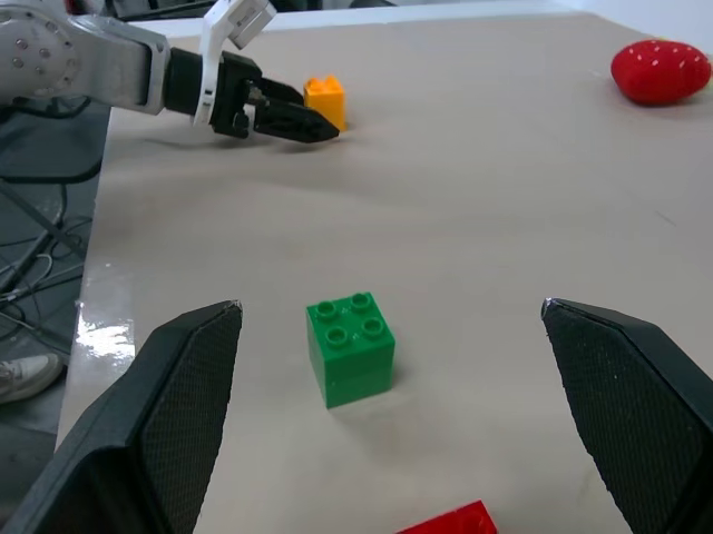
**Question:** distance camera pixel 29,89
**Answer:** 286mm.

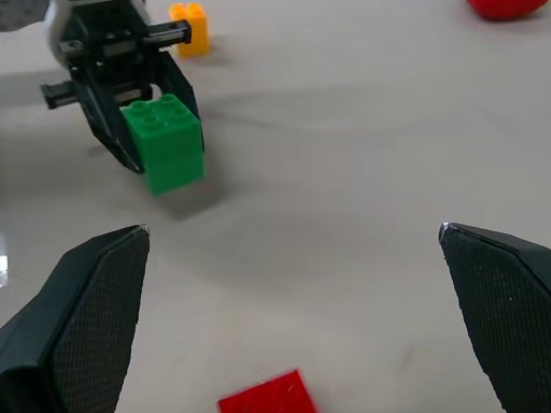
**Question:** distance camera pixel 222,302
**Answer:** 205mm.

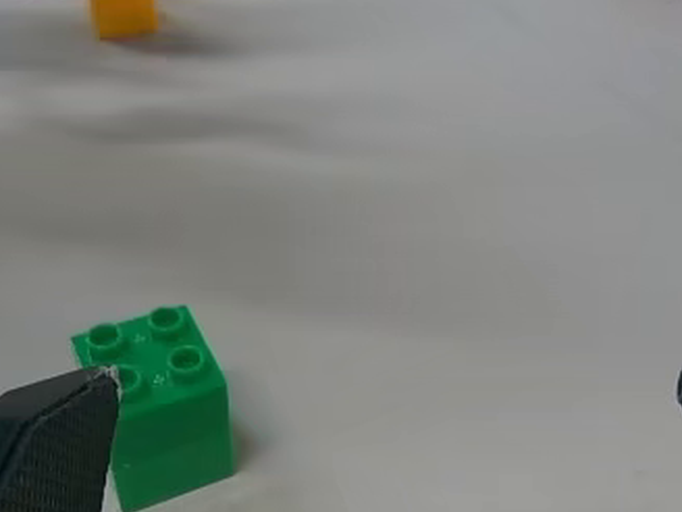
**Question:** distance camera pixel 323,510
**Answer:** 200mm.

